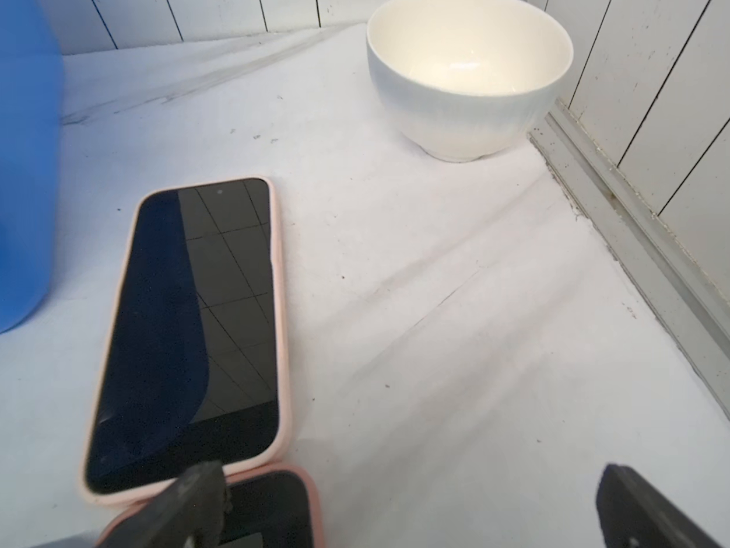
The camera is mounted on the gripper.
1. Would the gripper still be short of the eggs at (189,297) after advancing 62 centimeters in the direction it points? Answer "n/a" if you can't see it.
n/a
